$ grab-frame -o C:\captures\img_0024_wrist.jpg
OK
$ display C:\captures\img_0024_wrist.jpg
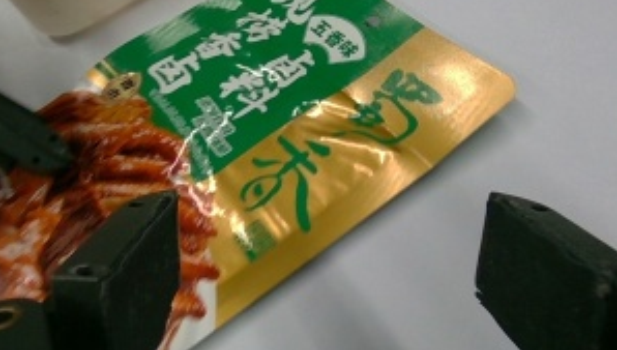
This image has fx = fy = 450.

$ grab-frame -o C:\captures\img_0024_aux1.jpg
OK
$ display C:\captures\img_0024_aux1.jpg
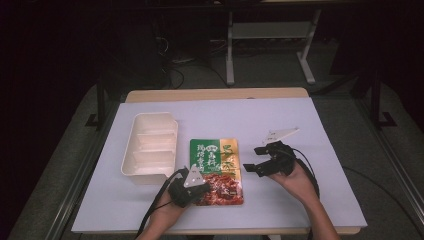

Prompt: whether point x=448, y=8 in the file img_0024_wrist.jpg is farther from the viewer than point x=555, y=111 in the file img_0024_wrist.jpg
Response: Yep.

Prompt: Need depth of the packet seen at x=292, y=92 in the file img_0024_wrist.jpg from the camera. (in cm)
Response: The camera sees the packet seen at x=292, y=92 in the file img_0024_wrist.jpg at a depth of 21.6 centimetres.

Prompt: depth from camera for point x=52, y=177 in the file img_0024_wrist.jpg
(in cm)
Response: The picture puts point x=52, y=177 in the file img_0024_wrist.jpg at a depth of 20.0 centimetres.

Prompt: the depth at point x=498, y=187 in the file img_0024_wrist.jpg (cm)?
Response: The picture puts point x=498, y=187 in the file img_0024_wrist.jpg at a depth of 18.3 centimetres.

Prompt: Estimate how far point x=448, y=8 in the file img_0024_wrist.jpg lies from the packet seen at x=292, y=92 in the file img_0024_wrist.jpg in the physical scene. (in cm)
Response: A straight line from the packet seen at x=292, y=92 in the file img_0024_wrist.jpg to point x=448, y=8 in the file img_0024_wrist.jpg would be 9.7 centimetres long.

